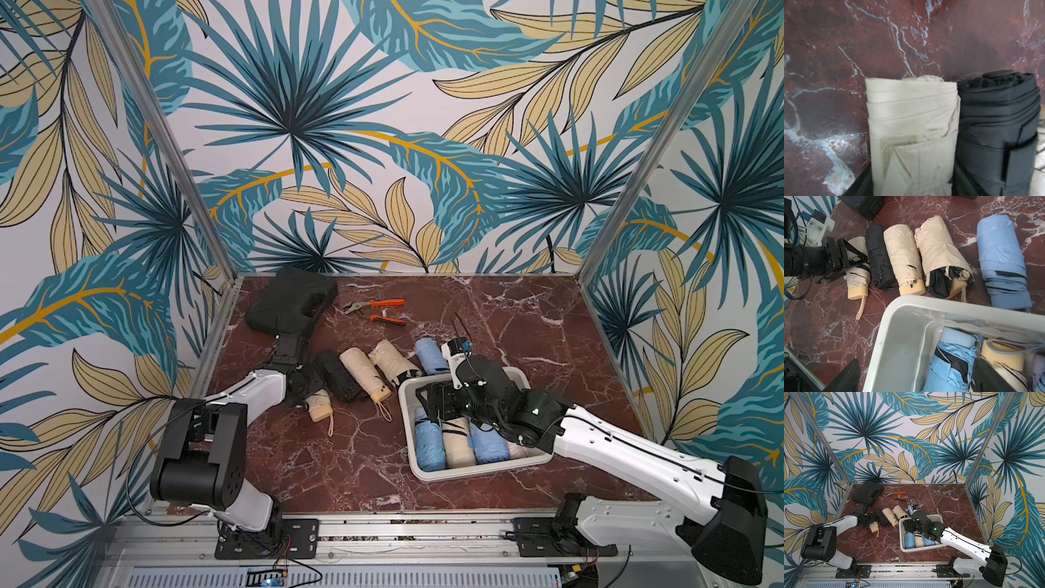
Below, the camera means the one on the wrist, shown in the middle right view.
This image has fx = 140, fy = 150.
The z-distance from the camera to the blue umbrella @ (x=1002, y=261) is 22.4cm.
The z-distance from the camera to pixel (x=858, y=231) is 44.8cm.
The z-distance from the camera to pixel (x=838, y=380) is 7.7cm.
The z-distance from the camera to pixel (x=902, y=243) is 30.7cm.
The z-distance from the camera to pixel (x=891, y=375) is 17.3cm.
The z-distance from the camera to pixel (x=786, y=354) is 42.7cm.
